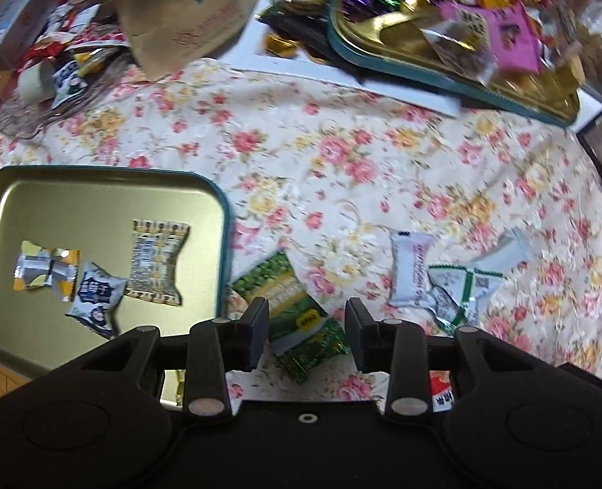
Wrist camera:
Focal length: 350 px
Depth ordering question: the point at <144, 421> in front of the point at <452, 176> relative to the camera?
Yes
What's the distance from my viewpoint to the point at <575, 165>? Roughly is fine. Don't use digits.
Twenty-eight centimetres
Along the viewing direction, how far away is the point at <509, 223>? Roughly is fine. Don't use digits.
Twenty-eight centimetres
